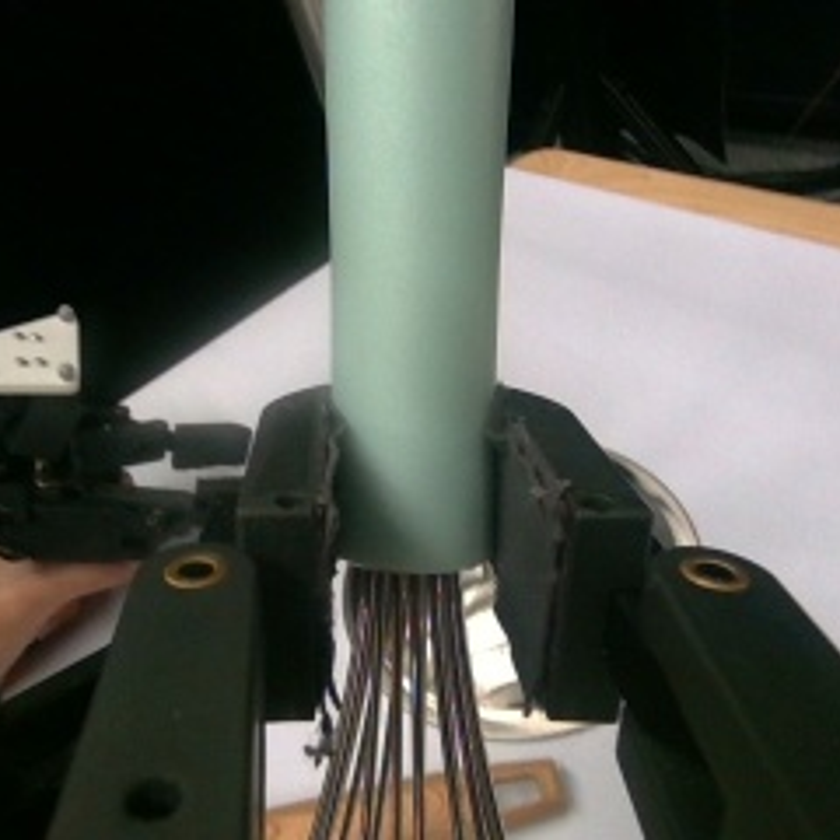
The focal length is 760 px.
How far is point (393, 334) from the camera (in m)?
0.094
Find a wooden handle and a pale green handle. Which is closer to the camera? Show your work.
Wooden handle: at (540, 796), depth ≈ 24.6 cm
Pale green handle: at (414, 50), depth ≈ 8.7 cm
Comparison: 8.7 < 24.6
Answer: pale green handle
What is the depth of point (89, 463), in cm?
35.9
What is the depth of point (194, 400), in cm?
49.5
